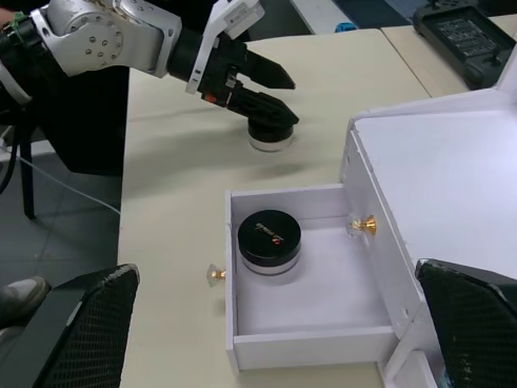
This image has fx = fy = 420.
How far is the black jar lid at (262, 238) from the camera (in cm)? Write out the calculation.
Physical size ≈ 5.0 cm
Endpoints: (238, 238), (300, 238)
Apparent size = 300 − 238 = 62 px
Depth = focal length × physical size ÷ apparent size = 420 × 5.0 ÷ 62 = 33.9 cm
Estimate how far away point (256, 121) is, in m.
0.44
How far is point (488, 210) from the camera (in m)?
0.25
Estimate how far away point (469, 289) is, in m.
0.08
